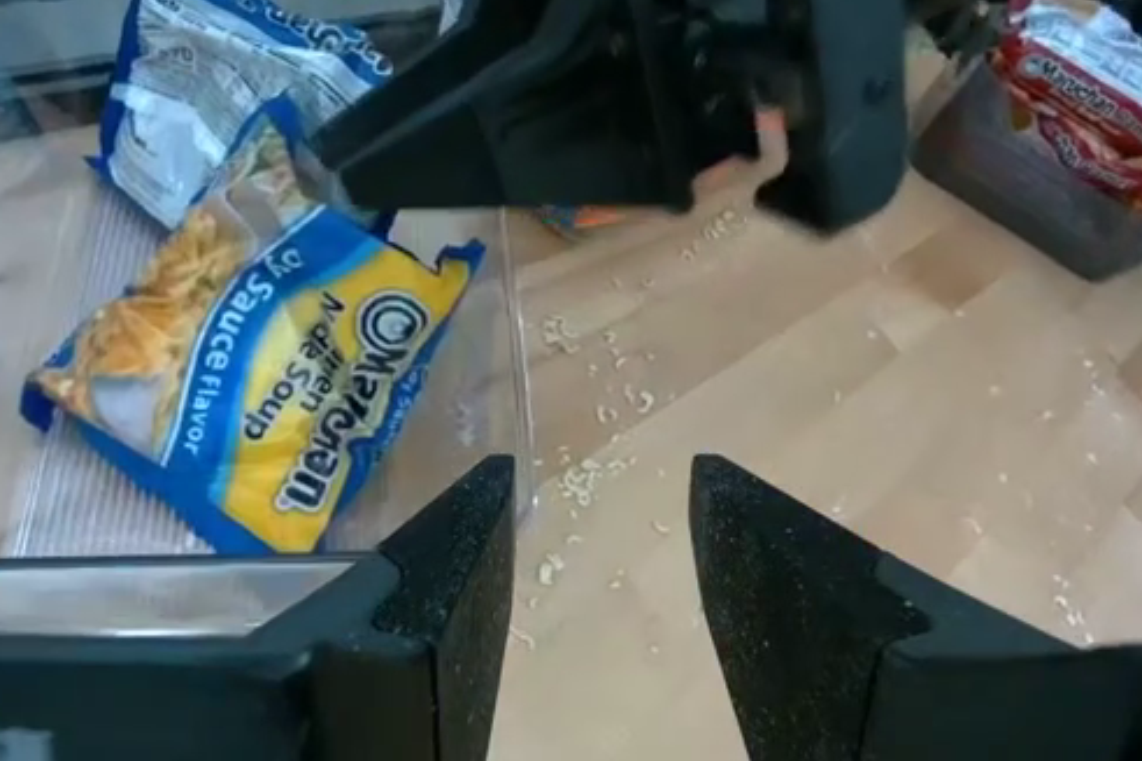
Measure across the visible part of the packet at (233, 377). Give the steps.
Physical span ≈ 11.0 cm
Edge pixels: (153, 493), (344, 218)
Span in the image = sqrt((344 - 153)^2 + (493 - 218)^2) = 335 px
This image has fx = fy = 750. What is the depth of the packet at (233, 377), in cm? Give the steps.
Distance = focal length * physical span / span in the image = 750 * 11.0 / 335 = 24.6 cm
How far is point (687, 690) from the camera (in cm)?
28.0
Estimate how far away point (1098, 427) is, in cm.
45.4
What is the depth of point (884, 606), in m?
0.062
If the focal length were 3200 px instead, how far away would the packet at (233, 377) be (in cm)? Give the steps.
Distance = focal length * physical span / span in the image = 3200 * 11.0 / 335 = 105.1 cm
